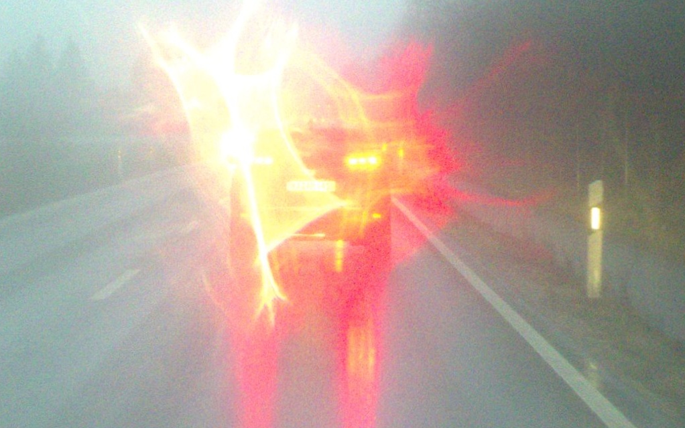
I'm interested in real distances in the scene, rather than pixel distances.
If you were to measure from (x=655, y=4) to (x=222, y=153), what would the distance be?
97.5 feet

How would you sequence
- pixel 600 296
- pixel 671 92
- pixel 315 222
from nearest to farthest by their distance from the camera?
pixel 600 296 → pixel 315 222 → pixel 671 92

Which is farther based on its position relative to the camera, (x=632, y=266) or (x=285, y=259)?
(x=285, y=259)

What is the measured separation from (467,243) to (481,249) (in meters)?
0.34

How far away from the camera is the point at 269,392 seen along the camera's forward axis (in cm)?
2389

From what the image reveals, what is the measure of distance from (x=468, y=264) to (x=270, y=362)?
2281 millimetres

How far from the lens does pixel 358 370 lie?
2384cm

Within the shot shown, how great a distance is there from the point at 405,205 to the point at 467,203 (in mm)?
652

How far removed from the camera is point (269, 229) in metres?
23.9

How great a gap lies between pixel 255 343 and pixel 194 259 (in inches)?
42.0

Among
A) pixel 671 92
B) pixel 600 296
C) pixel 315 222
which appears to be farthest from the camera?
pixel 671 92

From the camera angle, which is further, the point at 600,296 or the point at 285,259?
the point at 285,259

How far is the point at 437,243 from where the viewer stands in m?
23.9

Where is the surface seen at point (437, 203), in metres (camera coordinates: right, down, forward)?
(0.98, -0.11, 23.83)

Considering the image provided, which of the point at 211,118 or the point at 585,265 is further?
the point at 211,118

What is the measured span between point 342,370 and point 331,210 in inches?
65.0

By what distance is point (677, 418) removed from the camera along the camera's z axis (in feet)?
41.7

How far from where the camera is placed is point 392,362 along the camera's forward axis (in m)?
23.9

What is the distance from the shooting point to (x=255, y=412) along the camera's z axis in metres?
23.7

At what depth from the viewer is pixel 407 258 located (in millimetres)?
23854

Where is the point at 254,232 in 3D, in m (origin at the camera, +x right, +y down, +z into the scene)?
(-0.91, 0.19, 23.82)

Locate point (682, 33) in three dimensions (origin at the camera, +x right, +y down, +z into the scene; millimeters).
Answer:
(7797, -4105, 52543)

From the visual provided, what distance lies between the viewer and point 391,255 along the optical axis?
23.8 meters
